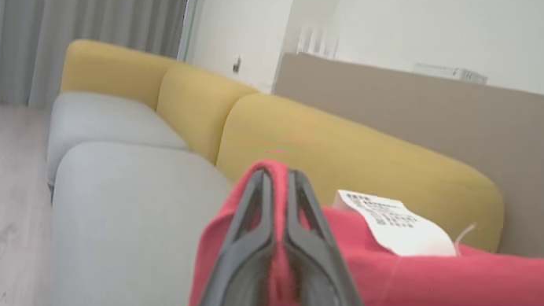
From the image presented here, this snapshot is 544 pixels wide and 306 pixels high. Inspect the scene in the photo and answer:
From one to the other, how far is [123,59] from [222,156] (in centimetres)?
139.2

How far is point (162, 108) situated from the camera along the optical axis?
2556 millimetres

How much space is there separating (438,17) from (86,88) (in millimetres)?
2167

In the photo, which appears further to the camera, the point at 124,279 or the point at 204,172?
the point at 204,172

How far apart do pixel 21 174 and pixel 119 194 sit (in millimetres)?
1153

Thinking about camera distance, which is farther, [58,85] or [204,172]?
[58,85]

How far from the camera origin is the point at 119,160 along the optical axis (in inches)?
50.83

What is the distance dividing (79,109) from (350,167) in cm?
148.8

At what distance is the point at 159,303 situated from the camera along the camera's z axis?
659mm

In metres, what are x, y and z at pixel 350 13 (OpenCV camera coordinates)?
(0.400, -0.713, 1.960)

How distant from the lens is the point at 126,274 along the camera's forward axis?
713 millimetres

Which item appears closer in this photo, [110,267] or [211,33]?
[110,267]

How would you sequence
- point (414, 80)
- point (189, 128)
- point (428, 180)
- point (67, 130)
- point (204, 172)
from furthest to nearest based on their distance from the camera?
point (189, 128)
point (67, 130)
point (204, 172)
point (414, 80)
point (428, 180)

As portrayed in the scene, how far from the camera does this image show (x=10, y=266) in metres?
1.181

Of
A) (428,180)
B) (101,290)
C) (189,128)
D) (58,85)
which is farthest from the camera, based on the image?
(58,85)

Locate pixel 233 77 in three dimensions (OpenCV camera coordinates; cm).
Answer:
(-24.1, -47.7, 243.5)

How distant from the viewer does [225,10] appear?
2.720 metres

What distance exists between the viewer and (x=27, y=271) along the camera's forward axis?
3.868 feet

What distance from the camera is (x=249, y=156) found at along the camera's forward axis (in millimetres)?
1468

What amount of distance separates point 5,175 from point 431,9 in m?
2.035

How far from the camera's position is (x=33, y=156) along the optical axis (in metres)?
2.128

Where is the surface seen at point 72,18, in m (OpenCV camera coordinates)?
(-1.643, -1.110, 3.152)

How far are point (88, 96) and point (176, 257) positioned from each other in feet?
6.106
